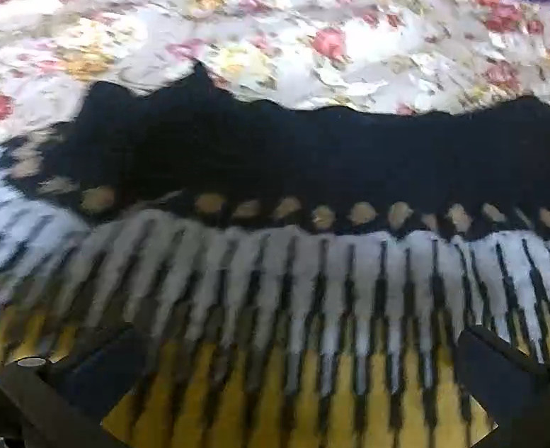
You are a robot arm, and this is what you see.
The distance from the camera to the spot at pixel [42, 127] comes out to nine inches.
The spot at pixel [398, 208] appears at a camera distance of seven inches.
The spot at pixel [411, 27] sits twelve inches from the camera.
